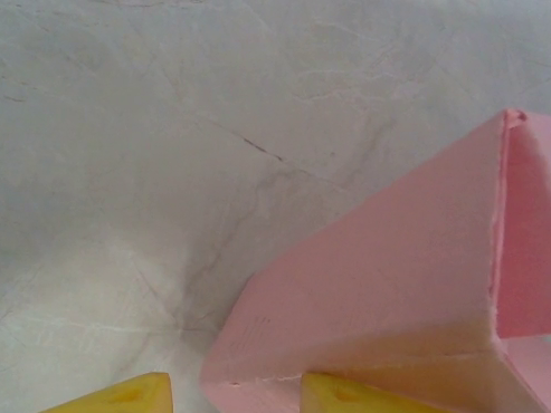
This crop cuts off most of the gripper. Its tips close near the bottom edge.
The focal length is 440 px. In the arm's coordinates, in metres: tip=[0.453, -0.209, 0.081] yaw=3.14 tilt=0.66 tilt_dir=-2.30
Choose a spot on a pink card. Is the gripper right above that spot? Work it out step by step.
Pink card: pixel (416, 297)
Spot straight below the gripper: (155, 343)
Gap right in the picture ~ 0.014 m
Gap up in the picture ~ 0.023 m
Picture right, in the arm's axes = (cos(yaw), sin(yaw)) = (cos(3.14), sin(3.14)) = (-1.000, 0.002)
Picture up, in the arm's axes = (-sin(yaw), cos(yaw)) = (-0.002, -1.000)
Move = gap right * picture right + gap up * picture up = 0.014 * (-1.000, 0.002) + 0.023 * (-0.002, -1.000) = (-0.014, -0.023) m
Target = tip + move = (0.453, -0.209) + (-0.014, -0.023) = (0.439, -0.232) m
Length of the move = sqrt((-0.014)**2 + (-0.023)**2) = 0.027 m
Lined up (within 0.02 m)? 0.027 >= 0.02, so no
